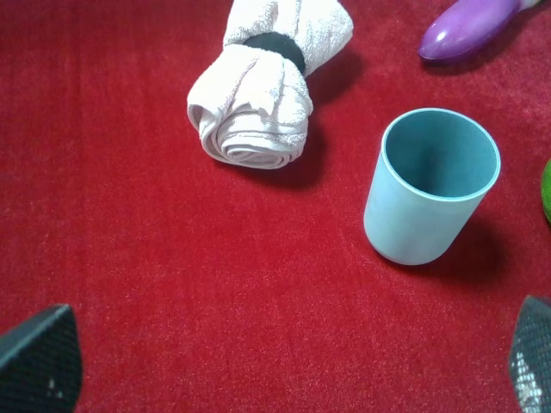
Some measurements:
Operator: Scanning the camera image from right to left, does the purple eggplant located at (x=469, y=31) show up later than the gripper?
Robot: no
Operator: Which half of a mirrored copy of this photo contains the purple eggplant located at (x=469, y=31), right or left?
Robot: left
